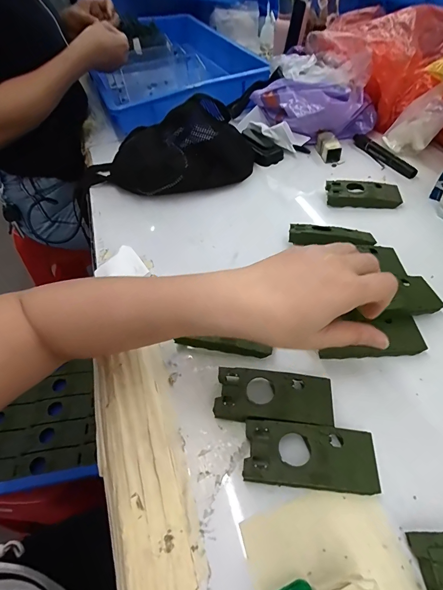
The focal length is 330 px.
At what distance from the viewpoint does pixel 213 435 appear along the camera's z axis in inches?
11.77

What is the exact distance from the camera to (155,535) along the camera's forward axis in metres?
0.26

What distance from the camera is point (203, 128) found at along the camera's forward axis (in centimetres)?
56.6

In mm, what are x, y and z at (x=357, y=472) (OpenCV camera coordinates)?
(107, 140, 260)

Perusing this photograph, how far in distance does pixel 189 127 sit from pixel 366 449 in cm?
52.5

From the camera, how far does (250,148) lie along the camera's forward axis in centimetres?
57.7

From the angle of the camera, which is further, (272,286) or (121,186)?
(121,186)

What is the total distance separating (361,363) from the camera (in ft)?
1.07

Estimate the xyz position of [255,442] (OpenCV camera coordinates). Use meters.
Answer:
(0.028, 0.122, 0.274)

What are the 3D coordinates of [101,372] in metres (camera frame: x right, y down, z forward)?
(-0.126, 0.082, 0.347)

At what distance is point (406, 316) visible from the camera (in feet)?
1.12

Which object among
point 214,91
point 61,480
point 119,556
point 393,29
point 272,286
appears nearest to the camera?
point 272,286

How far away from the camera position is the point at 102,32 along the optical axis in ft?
2.22

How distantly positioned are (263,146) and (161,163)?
0.18 metres

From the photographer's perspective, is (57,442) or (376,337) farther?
(57,442)

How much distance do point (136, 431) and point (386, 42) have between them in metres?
0.68

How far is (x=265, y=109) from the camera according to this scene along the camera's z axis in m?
0.62

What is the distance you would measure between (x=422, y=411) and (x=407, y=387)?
24mm

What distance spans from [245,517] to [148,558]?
77 millimetres

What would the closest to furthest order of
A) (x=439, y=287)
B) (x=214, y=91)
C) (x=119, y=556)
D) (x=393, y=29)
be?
(x=119, y=556), (x=439, y=287), (x=393, y=29), (x=214, y=91)

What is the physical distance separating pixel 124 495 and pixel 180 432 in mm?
65

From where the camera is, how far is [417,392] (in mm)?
308

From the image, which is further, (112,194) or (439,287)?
(112,194)
